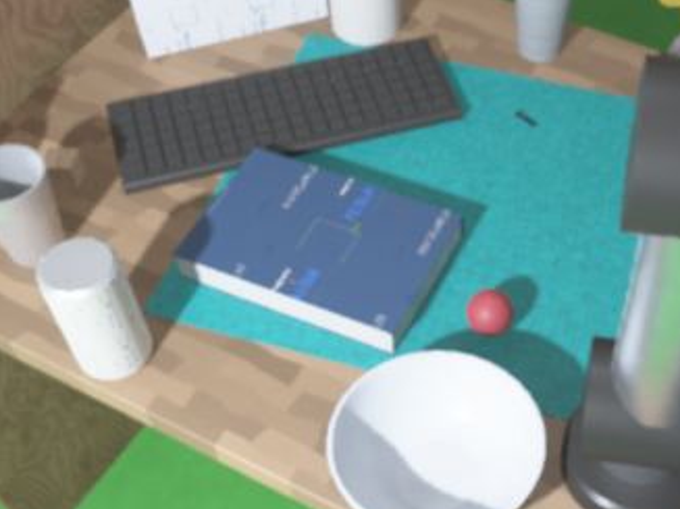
the cup near (x=17, y=217) depth value: 994 millimetres.
the keyboard near (x=279, y=113) observed depth: 1145 millimetres.
distance camera to the point at (x=317, y=210): 1029 millimetres.
the point at (x=502, y=323) depth: 925 millimetres.
the point at (x=327, y=154) distance to camera: 1124 millimetres.
